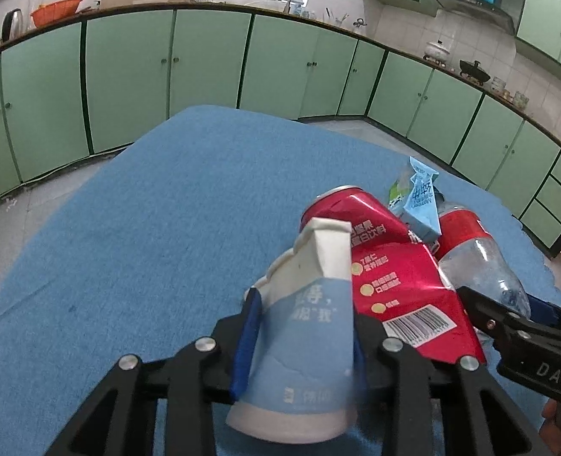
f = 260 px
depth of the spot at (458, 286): 12.8 centimetres
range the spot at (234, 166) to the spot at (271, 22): 138.8 centimetres
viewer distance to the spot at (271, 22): 113.0 centimetres
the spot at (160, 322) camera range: 12.9 centimetres
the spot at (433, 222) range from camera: 16.6 centimetres
